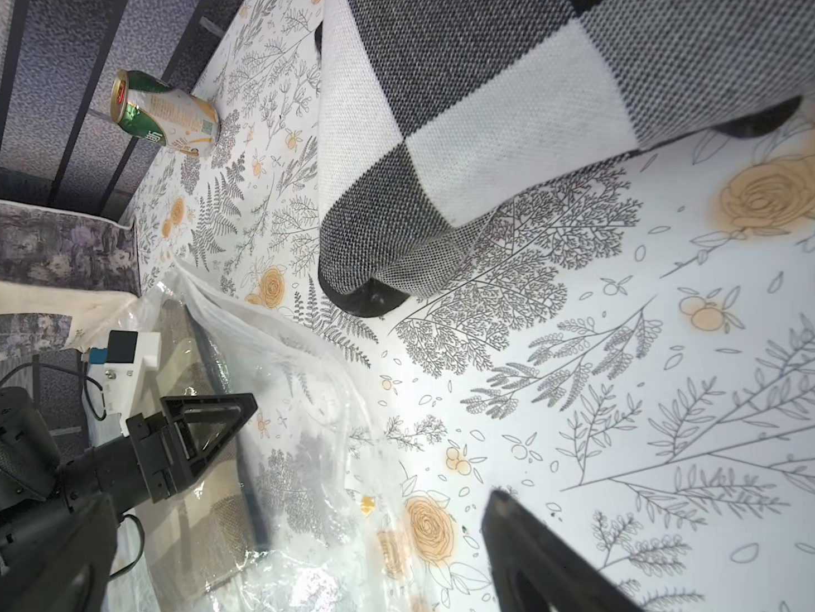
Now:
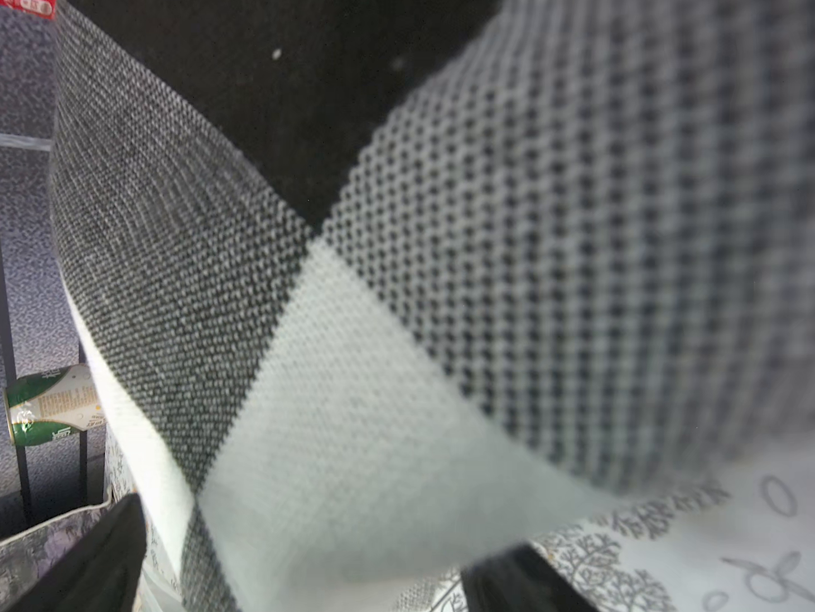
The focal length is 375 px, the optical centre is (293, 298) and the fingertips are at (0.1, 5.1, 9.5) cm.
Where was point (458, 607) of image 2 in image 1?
[445, 303]
